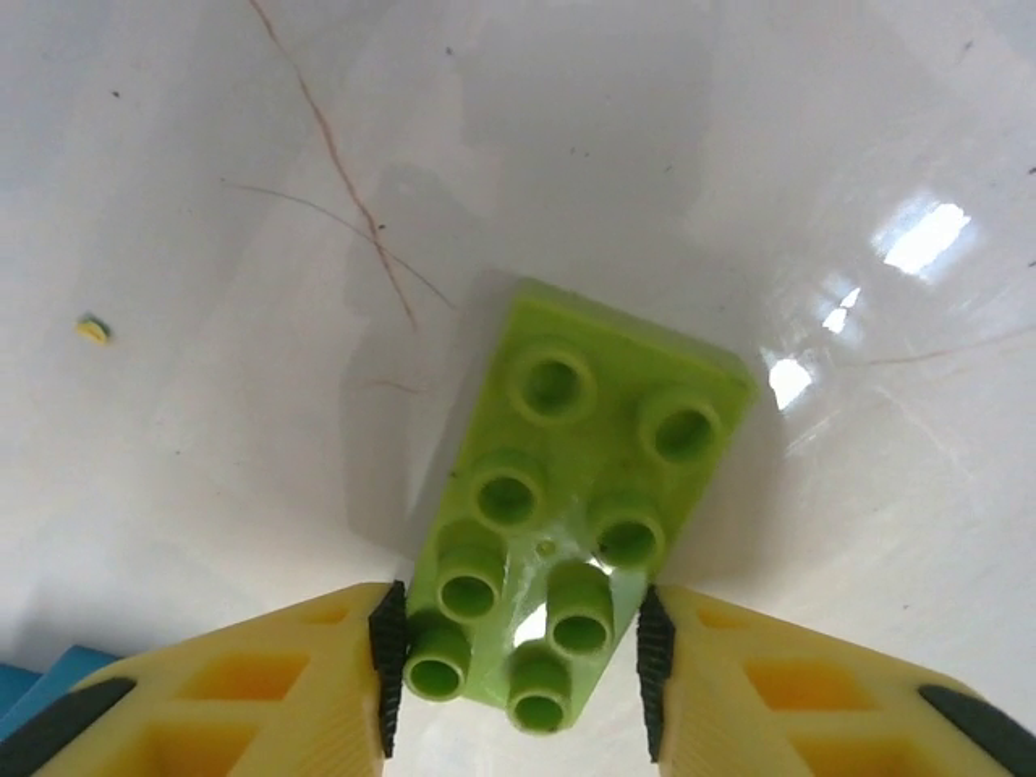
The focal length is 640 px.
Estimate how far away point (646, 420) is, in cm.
7.6
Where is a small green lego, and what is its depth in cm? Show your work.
Location: (606, 416)
Edge pixels: (451, 479), (664, 556)
Size in the image = √((664 - 451)² + (556 - 479)²) = 226 px
True size ≈ 2.9 cm
Distance from the camera = focal length · true size / size in the image = 640 · 2.9 / 226 = 8.2 cm
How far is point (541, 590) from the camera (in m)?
0.09
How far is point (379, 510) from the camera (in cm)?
9.7
